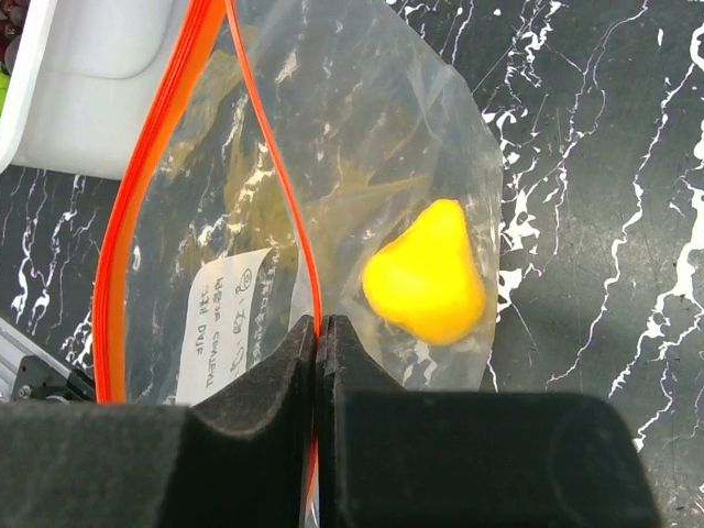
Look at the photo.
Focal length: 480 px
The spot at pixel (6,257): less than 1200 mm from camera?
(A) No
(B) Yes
B
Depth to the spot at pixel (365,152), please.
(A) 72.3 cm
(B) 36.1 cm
B
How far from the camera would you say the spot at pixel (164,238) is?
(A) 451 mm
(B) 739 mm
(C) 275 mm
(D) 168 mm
A
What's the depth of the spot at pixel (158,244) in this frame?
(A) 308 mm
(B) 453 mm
B
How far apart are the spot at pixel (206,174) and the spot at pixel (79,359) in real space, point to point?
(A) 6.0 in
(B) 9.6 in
B
